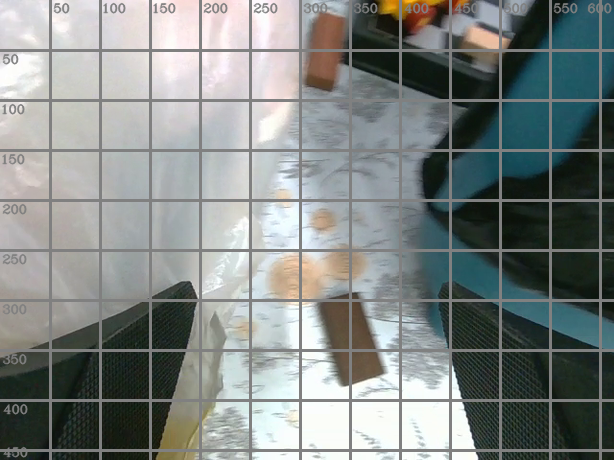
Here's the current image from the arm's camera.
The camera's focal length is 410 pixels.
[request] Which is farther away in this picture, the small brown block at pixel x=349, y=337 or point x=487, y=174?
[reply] The small brown block at pixel x=349, y=337.
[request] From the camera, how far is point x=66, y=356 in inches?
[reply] Approx. 3.1 inches.
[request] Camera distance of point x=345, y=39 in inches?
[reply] Approx. 16.0 inches.
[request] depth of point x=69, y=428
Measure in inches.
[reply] Approx. 3.0 inches.
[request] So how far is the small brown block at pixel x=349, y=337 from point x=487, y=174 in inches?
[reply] Approx. 5.8 inches.
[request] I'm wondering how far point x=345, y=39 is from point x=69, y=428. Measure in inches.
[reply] Approx. 16.0 inches.
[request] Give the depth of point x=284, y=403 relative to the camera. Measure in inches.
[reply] Approx. 10.6 inches.
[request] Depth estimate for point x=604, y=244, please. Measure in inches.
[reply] Approx. 5.5 inches.
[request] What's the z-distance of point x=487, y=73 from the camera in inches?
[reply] Approx. 15.5 inches.
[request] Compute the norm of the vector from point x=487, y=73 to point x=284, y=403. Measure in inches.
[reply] Approx. 13.8 inches.
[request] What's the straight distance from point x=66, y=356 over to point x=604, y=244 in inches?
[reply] Approx. 6.4 inches.
